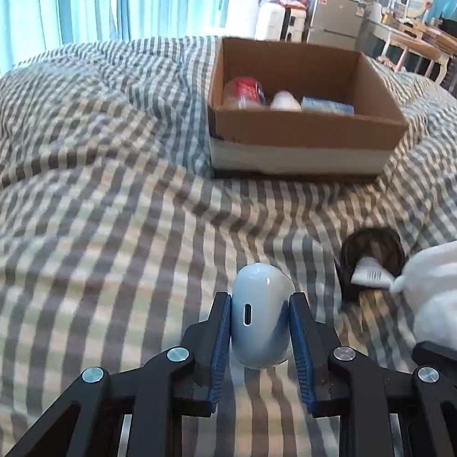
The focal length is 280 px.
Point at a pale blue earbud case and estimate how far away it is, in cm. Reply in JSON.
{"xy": [262, 319], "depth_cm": 10.9}
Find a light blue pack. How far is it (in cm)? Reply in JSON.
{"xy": [327, 105], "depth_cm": 35.1}
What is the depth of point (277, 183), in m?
0.332
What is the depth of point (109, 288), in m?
0.134
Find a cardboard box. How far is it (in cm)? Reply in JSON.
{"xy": [306, 130], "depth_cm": 27.2}
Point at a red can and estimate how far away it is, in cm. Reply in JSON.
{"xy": [244, 91], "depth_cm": 33.9}
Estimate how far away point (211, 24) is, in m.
1.892
